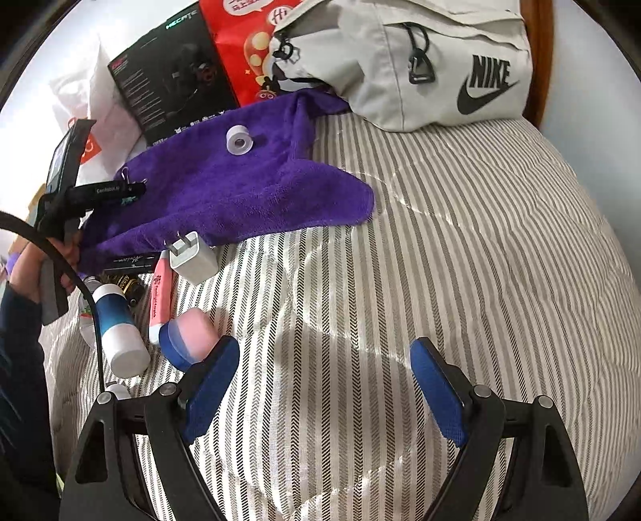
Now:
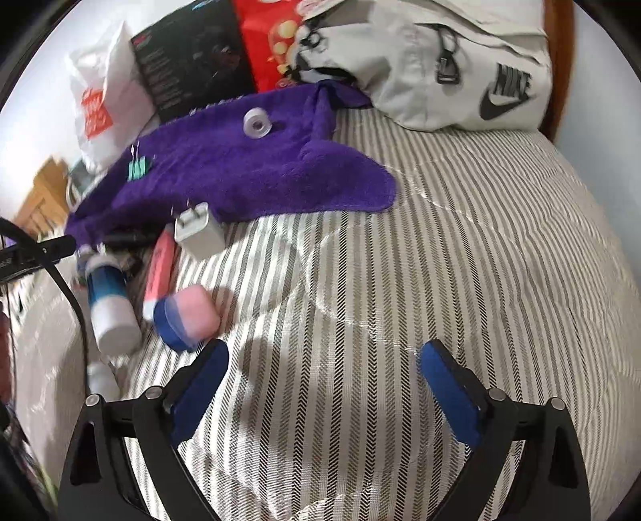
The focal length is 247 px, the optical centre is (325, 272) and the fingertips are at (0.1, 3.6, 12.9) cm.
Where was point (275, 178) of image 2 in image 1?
[257, 203]
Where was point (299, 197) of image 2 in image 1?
[281, 217]
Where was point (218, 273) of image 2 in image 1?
[214, 296]
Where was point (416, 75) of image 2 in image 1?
[389, 78]
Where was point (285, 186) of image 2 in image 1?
[267, 209]
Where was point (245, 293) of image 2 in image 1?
[239, 313]
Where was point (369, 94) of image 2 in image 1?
[346, 99]
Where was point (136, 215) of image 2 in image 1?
[133, 244]
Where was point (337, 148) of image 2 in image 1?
[313, 167]
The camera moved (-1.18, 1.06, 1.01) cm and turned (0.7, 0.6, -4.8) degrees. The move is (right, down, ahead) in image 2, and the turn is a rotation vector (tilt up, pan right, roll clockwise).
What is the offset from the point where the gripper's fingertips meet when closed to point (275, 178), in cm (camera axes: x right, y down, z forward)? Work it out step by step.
Match in image 1: (257, 203)
Lens distortion: too large to triangulate
Depth ≈ 14.0 cm
Right of the camera ≈ -3.1 cm
Down from the camera ≈ -5.7 cm
Offset = (right, down, depth) − fingertips = (-3.1, -5.7, 14.0) − (0.1, 3.6, 12.9) = (-3.2, -9.3, 1.1) cm
Between the fingers? no
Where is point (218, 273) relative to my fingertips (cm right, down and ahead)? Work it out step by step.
Match in image 1: (214, 296)
Lens distortion: small
Without the rotation = (214, 296) rotated by (-0.7, -0.6, 4.8) degrees = (209, 290)
Disparity in y = 290 − 273 = 17 px
Pixels from centre = 290 − 272 = 18 px
Depth = (focal length × move down − pixels from centre × move ahead) / disparity = (247 × 1.06 − 18 × 1.01) / 17 = (261.82 − 18.18) / 17 = 243.64 / 17 = 14.3 cm
Right of the camera ≈ -6.7 cm
Down from the camera ≈ 0.1 cm
Offset = (right, down, depth) − fingertips = (-6.7, 0.1, 14.3) − (0.1, 3.6, 12.9) = (-6.8, -3.5, 1.4) cm
Between the fingers? no
